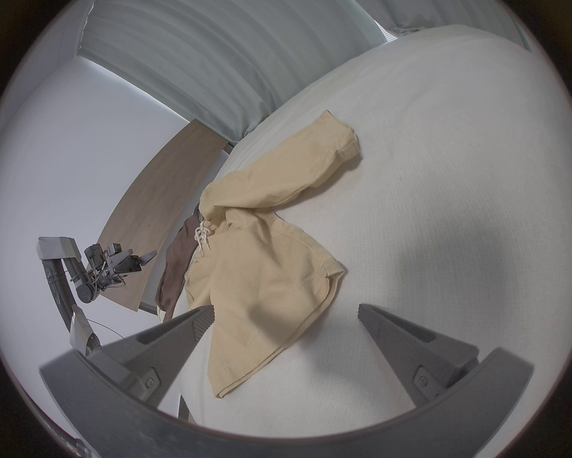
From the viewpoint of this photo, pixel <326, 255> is 13.1 cm away.
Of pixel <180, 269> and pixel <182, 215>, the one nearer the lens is pixel <180, 269>.
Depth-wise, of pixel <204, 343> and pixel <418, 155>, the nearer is pixel <418, 155>.
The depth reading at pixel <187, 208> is 97.8 cm.
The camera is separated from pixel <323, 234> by 14.6 cm.
